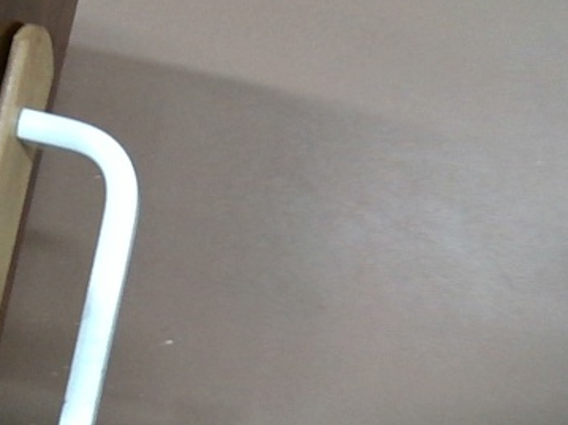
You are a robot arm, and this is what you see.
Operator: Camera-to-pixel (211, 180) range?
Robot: 29.9 cm
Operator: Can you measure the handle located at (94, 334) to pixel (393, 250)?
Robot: 19.2 cm
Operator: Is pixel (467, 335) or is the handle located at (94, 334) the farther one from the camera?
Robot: pixel (467, 335)
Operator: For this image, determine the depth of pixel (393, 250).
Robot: 30.6 cm
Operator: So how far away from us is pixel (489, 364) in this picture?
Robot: 30.5 cm
